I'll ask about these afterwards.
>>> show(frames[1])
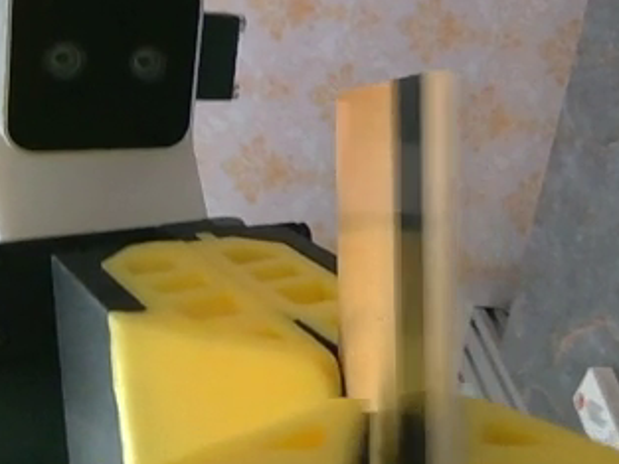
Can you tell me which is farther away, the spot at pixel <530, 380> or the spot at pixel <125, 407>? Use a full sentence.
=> For the spot at pixel <530, 380> versus the spot at pixel <125, 407>, the deeper object is the spot at pixel <530, 380>.
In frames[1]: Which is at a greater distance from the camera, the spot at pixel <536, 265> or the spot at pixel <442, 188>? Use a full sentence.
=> Of the spot at pixel <536, 265> and the spot at pixel <442, 188>, the more distant from the viewpoint is the spot at pixel <536, 265>.
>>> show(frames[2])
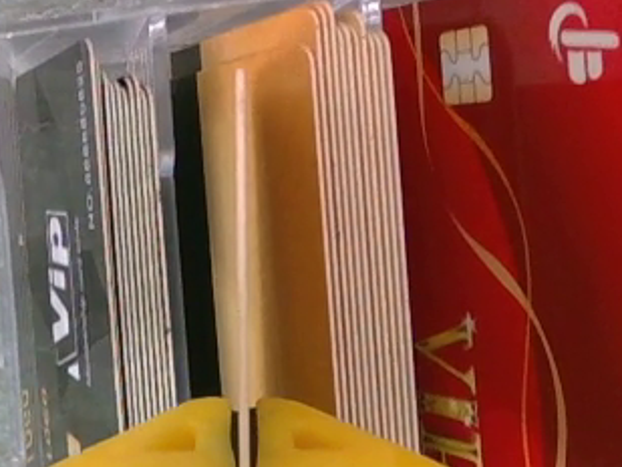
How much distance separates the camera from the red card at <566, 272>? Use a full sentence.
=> The red card at <566, 272> has a depth from the camera of 4.3 in.
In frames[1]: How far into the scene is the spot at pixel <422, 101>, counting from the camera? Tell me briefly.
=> The depth of the spot at pixel <422, 101> is 2.7 in.
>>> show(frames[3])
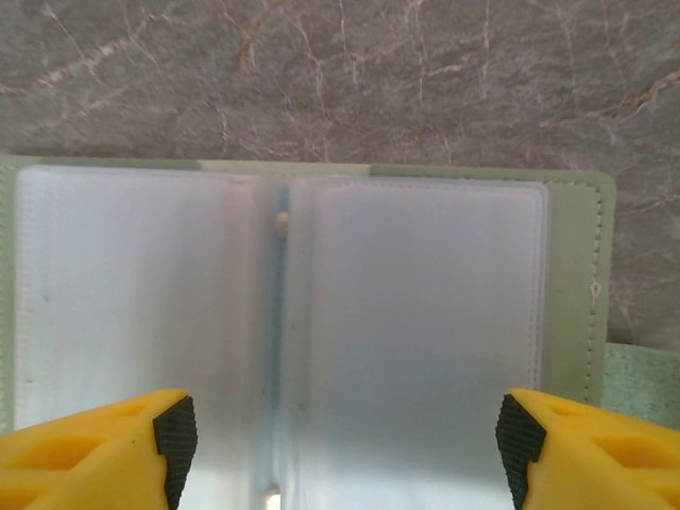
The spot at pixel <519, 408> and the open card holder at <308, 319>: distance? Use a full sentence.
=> Taking depth into account, the spot at pixel <519, 408> and the open card holder at <308, 319> are 2.0 in apart.
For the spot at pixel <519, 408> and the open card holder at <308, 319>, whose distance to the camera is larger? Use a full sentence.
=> Comparing the spot at pixel <519, 408> with the open card holder at <308, 319>, the object at greater depth is the open card holder at <308, 319>.
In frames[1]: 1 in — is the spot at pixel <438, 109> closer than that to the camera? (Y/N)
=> N.
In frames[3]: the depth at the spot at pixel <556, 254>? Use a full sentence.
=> From where the picture was taken, the spot at pixel <556, 254> is about 3.8 in away.
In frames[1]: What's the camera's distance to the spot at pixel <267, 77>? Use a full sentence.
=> In camera coordinates, the spot at pixel <267, 77> has a depth of 23.9 in.
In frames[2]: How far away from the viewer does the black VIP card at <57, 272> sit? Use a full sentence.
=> Measured from the camera, the black VIP card at <57, 272> is 5.6 in away.
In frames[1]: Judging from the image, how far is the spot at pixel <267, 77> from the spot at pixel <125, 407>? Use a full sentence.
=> In the real scene, the spot at pixel <267, 77> and the spot at pixel <125, 407> are separated by 19.8 in, point to point.
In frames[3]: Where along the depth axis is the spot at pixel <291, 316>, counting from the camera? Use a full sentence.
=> Measured from the camera, the spot at pixel <291, 316> is 4.2 in away.
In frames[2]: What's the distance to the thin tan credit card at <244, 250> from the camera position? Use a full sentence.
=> The estimated depth of the thin tan credit card at <244, 250> from the camera is 4.7 in.
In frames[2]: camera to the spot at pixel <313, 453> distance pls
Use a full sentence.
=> The camera sees the spot at pixel <313, 453> at a depth of 3.2 in.
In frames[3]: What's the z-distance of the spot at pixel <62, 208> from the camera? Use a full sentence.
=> As far as I can tell, the spot at pixel <62, 208> is 4.2 in from the camera.
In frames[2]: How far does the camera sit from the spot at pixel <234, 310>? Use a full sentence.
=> In camera coordinates, the spot at pixel <234, 310> has a depth of 4.8 in.
